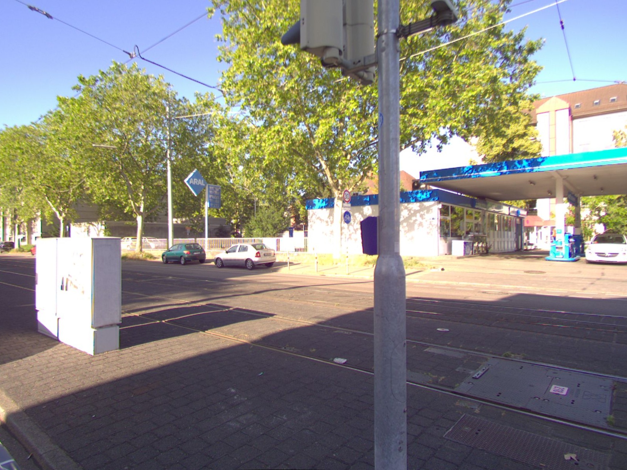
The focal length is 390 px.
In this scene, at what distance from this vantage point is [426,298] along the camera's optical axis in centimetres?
936

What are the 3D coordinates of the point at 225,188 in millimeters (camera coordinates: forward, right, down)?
(54909, -12603, -6468)

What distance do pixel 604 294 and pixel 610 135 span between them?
2080 inches

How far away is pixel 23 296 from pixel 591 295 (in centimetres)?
1485

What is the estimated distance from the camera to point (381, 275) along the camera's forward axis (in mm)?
17267

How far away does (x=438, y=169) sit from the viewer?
23.0m

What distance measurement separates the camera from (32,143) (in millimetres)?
39589

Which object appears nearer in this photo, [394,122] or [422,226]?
[394,122]

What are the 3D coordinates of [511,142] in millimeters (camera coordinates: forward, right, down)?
(53086, 25796, -11755)

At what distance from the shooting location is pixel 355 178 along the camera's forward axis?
19.4 m

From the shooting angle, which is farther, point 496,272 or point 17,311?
point 496,272

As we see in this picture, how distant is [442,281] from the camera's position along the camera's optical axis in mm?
14985

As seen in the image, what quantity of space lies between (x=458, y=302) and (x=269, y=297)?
4.21 m

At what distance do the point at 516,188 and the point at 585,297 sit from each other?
18.7 metres

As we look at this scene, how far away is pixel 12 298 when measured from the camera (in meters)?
9.18

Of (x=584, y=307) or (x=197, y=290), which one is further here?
(x=197, y=290)

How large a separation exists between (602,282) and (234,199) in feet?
160

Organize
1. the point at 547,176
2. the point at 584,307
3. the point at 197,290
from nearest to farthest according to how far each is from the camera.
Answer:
the point at 584,307 → the point at 197,290 → the point at 547,176

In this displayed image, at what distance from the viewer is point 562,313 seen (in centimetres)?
737

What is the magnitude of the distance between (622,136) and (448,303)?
2080 inches

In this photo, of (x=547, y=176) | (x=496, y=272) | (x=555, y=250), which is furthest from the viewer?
(x=555, y=250)

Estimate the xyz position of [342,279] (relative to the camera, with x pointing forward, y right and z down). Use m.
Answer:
(15.75, 1.13, 1.73)

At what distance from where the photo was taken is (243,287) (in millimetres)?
11308
